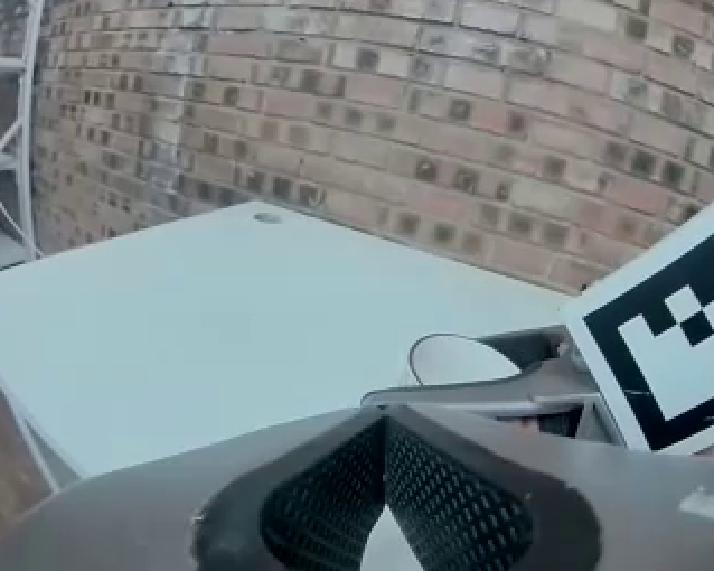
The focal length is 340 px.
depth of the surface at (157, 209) about 87.9 cm
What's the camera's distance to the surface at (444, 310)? about 47.3 cm
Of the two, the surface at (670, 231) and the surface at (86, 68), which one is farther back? the surface at (86, 68)
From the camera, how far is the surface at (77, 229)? about 106.6 cm
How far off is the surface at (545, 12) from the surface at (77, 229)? about 156.9 cm
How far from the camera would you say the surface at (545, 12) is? about 43.1 cm
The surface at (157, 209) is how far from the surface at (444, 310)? about 84.3 cm
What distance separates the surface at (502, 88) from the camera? about 51.2 cm
